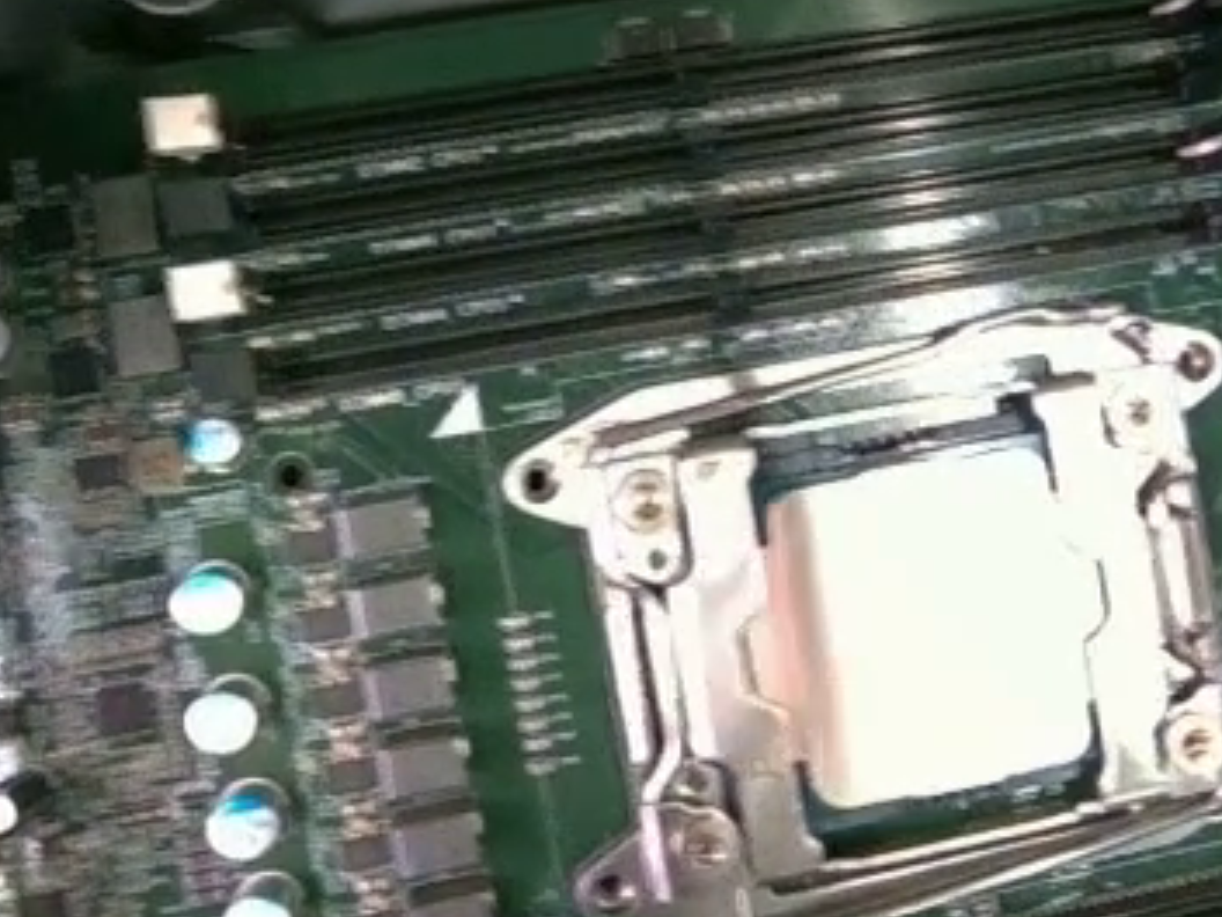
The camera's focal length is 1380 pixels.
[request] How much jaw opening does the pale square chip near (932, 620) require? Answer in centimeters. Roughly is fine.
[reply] 4
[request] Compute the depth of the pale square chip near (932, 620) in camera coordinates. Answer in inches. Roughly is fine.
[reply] 7
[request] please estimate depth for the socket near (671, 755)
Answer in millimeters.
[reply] 180
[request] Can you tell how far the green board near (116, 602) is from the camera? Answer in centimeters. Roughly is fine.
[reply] 18
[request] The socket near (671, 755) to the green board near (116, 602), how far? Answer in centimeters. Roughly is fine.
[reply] 7
